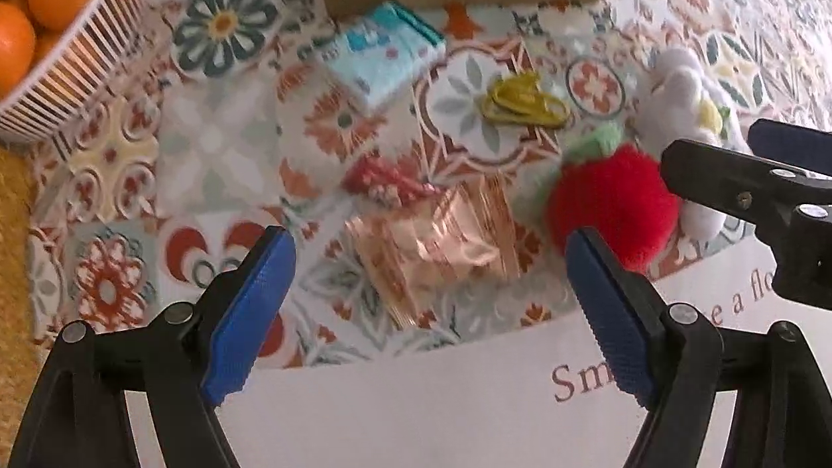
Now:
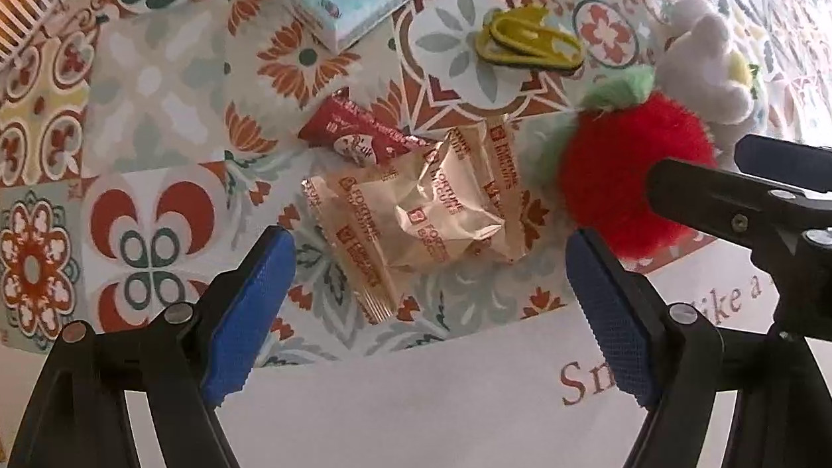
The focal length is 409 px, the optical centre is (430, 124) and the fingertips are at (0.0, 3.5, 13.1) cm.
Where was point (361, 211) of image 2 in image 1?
[390, 244]
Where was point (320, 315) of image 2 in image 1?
[358, 324]
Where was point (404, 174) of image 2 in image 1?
[422, 214]
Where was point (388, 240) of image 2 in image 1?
[410, 266]
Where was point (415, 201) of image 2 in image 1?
[430, 235]
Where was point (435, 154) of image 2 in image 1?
[445, 199]
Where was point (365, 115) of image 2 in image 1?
[392, 169]
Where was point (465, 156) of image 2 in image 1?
[468, 200]
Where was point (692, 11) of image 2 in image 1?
[670, 63]
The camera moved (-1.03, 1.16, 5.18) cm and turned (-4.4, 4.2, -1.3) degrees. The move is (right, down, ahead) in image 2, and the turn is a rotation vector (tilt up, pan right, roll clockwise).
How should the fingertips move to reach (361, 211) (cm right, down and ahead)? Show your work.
Same point in image 1: (390, 244)
Lens distortion: small
Corrected for the turn = (390, 244) rotated by (4.4, -4.2, 1.3) degrees = (358, 210)
Shift in x = 358 − 361 = -3 px, too small to triangulate
Estimated depth ≈ 15.0 cm
Right of the camera = (x − centre x) × depth / focal length = (361 − 430) × 15.0 / 409 = -2.5 cm
Down from the camera = (y − centre y) × depth / focal length = (211 − 124) × 15.0 / 409 = 3.2 cm
From the fingertips = (right, down, depth) − fingertips = (-2.5, 3.2, 15.0) − (0.0, 3.5, 13.1) = (-2.5, -0.3, 1.9) cm
Would the fingertips close on that exact spot? no
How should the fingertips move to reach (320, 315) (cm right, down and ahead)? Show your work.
Same point in image 1: (358, 324)
Lens distortion: too large to triangulate
Estimated depth ≈ 16.4 cm
Right of the camera ≈ -4.9 cm
Down from the camera ≈ 8.6 cm
From the fingertips = (right, down, depth) − fingertips = (-4.9, 8.6, 16.4) − (0.0, 3.5, 13.1) = (-4.9, 5.1, 3.3) cm
Would the fingertips close on that exact spot? no
